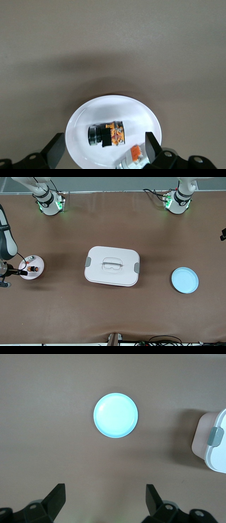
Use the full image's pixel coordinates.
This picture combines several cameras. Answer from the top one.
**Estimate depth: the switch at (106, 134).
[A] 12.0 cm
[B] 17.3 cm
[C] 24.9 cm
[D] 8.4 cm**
C

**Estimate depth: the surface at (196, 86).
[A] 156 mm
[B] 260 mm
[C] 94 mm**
B

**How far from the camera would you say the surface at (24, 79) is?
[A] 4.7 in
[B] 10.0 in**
B

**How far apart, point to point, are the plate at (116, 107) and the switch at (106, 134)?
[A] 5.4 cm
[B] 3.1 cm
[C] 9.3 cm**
A

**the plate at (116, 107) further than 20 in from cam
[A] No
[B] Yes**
A

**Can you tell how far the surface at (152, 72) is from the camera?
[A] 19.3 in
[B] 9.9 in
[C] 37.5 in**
B

